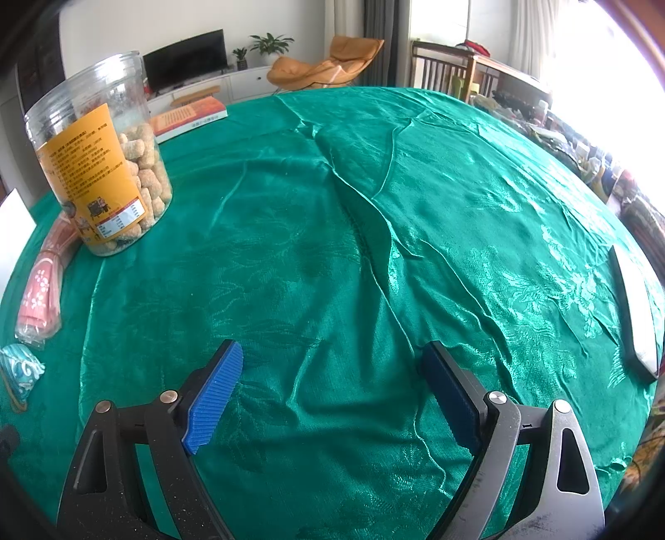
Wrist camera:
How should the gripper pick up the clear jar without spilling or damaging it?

Grip it gently but firmly around its sides and keep it upright as it is lifted.

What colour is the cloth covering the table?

The cloth is green.

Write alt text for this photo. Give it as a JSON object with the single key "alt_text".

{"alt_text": "A two-fingered gripper over a table covered with a shiny cloth, with a labelled jar and small wrapped items on the left and a living room behind."}

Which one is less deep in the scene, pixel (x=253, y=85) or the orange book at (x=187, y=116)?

the orange book at (x=187, y=116)

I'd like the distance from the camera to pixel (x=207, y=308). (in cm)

around 11.4 centimeters

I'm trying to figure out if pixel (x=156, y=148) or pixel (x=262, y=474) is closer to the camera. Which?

pixel (x=262, y=474)

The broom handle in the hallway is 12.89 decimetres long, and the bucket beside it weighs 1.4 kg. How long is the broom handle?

12.89 decimetres

